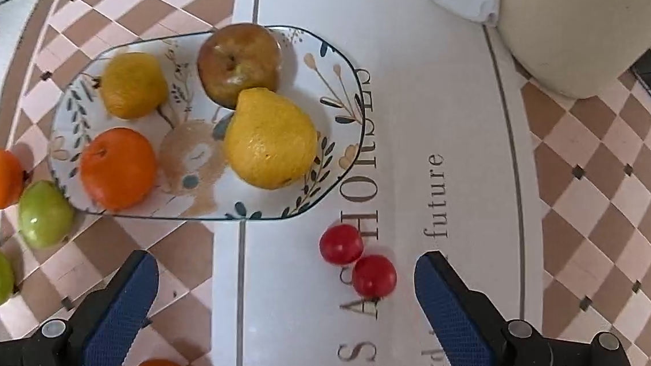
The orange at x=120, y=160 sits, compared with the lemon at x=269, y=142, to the left in the photo.
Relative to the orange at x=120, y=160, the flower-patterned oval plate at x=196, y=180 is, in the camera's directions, 4.8 centimetres to the right, 1.6 centimetres down and 3.8 centimetres forward.
